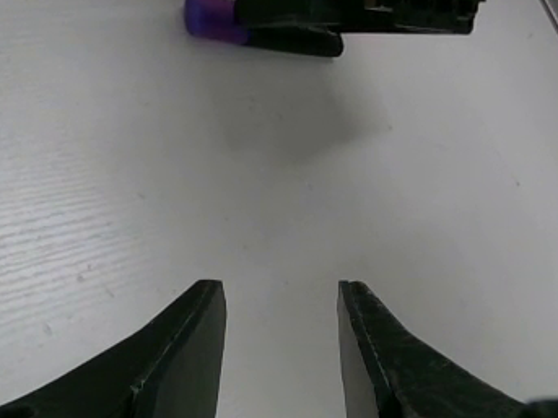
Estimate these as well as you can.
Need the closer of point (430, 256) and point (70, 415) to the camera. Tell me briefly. point (70, 415)
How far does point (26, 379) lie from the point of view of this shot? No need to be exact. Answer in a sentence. That's 24 cm.
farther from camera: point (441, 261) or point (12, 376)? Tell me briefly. Point (441, 261), I'd say.
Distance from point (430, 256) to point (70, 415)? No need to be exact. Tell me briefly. Estimated: 34 cm.
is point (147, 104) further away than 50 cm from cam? no
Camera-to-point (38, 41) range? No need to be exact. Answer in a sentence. I'd estimate 30 cm.
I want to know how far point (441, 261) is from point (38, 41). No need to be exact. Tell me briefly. About 26 cm.
